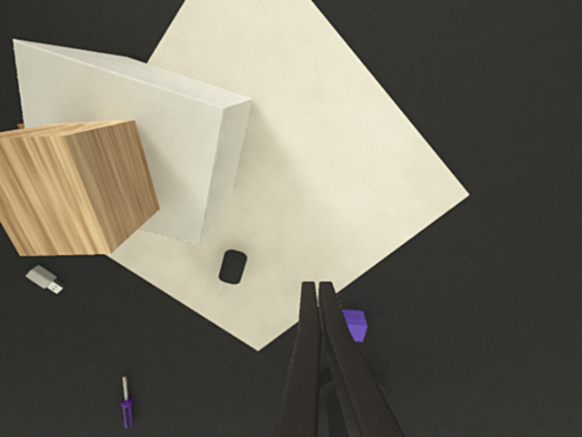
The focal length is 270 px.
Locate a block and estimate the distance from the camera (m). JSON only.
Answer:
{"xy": [74, 187], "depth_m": 0.099}

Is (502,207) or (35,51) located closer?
(35,51)

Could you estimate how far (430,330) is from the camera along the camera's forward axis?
316 mm

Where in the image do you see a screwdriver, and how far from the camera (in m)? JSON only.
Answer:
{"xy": [127, 406], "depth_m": 0.373}

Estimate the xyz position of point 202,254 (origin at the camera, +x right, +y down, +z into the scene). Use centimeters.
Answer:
(-8.9, 3.6, 27.2)

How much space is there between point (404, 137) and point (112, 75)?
0.644 feet

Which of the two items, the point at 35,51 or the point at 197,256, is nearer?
the point at 35,51

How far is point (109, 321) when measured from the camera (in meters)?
0.319

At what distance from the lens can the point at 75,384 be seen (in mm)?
375

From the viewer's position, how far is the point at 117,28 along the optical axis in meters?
0.190

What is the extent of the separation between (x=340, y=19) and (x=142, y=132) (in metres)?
0.152

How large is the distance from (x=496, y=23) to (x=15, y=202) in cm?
28.8

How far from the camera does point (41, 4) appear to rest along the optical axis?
0.185m

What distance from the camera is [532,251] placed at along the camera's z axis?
26.5 centimetres

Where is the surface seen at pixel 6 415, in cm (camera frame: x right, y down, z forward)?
(-43.4, 30.1, 41.3)

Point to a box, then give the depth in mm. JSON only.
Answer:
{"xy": [162, 116], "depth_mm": 130}

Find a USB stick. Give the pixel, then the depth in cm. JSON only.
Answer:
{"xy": [45, 279], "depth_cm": 28.0}

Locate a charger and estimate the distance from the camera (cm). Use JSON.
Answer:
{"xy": [232, 268], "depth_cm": 25.7}

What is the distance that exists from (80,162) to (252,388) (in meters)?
0.373

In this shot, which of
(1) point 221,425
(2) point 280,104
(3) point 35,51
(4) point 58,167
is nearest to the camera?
(4) point 58,167

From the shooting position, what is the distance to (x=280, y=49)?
19.2 centimetres

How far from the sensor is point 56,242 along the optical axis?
110mm
